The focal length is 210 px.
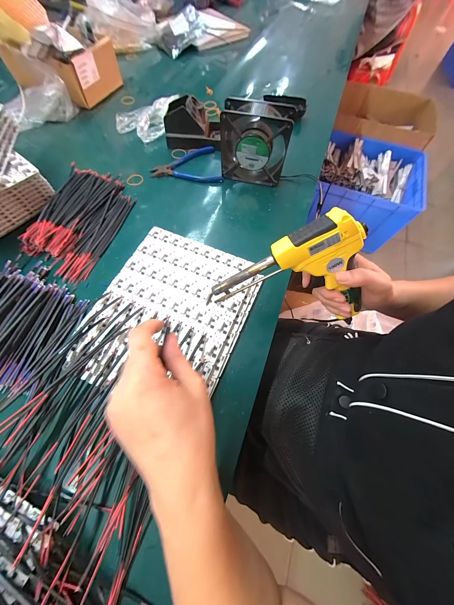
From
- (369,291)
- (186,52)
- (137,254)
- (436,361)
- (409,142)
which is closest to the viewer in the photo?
(436,361)

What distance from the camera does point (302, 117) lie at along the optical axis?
1.701 feet

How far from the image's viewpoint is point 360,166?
1313 mm

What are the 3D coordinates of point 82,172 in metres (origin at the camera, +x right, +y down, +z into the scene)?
(-0.291, -0.261, 0.413)

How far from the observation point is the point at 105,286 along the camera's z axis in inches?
12.98

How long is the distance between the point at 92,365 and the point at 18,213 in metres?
0.331

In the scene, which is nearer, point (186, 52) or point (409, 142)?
point (186, 52)

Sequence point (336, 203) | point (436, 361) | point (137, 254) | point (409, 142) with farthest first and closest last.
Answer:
1. point (409, 142)
2. point (336, 203)
3. point (137, 254)
4. point (436, 361)

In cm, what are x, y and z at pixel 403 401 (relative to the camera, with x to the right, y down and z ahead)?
(14.2, 8.0, 16.5)

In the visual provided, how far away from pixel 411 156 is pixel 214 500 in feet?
6.253

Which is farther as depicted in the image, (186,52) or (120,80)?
(186,52)

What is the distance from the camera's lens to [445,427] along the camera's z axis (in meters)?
0.141

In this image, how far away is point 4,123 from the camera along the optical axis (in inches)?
14.08

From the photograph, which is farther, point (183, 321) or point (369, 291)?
point (183, 321)

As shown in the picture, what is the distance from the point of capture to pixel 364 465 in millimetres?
160

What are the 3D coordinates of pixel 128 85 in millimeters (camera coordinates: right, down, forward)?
(-283, -622, 590)

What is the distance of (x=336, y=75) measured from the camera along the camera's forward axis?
0.658 metres

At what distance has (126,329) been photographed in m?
0.282

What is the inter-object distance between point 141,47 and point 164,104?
1.407ft

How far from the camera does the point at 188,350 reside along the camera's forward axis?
0.277 metres

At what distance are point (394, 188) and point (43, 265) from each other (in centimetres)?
179.3

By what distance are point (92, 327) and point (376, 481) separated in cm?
33.9

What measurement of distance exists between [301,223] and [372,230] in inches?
43.73
